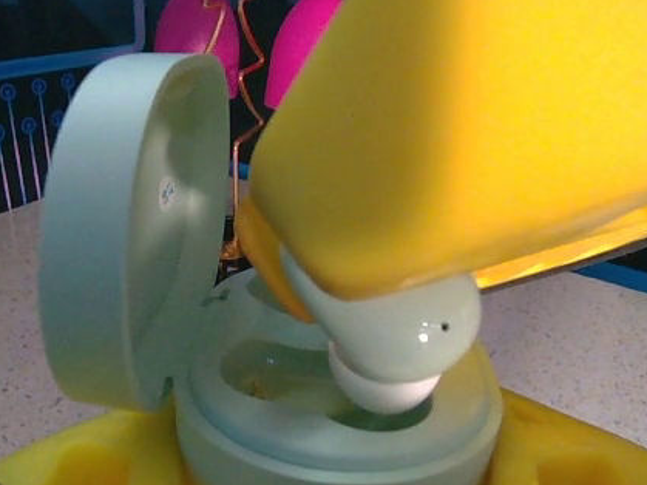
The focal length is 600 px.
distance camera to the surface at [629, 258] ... 0.628 meters
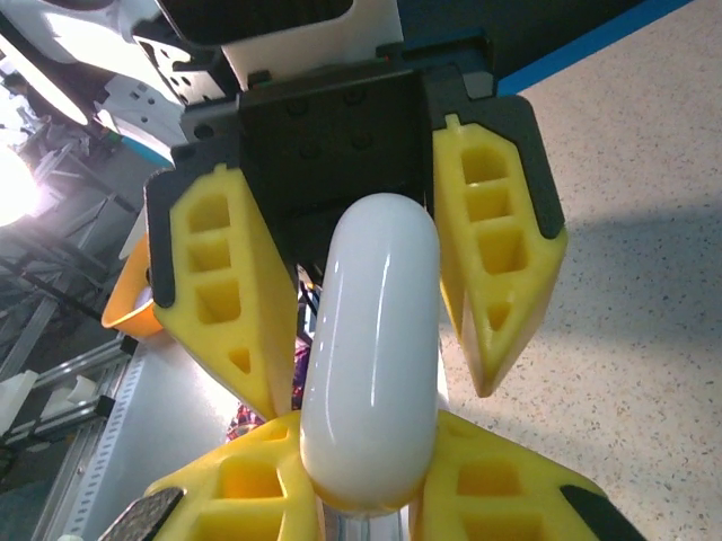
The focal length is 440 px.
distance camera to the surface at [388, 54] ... 0.132 meters
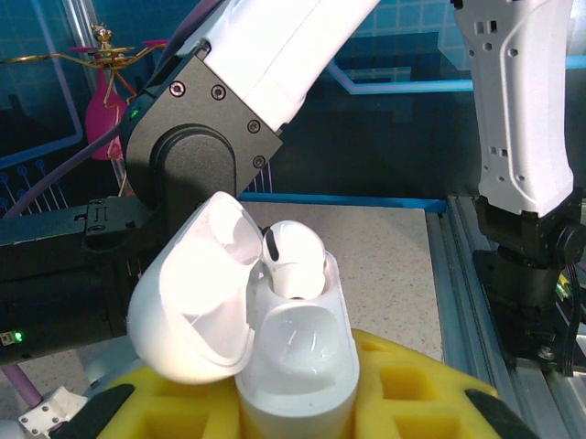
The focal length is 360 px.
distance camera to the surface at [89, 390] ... 0.259 meters
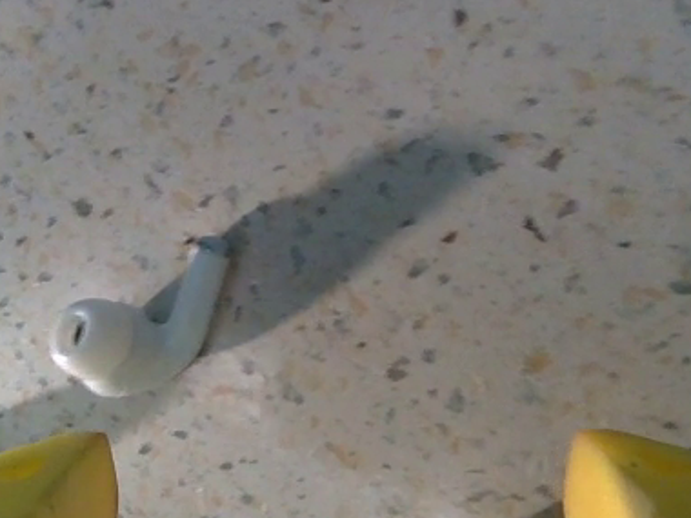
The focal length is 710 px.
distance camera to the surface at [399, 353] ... 0.112 meters
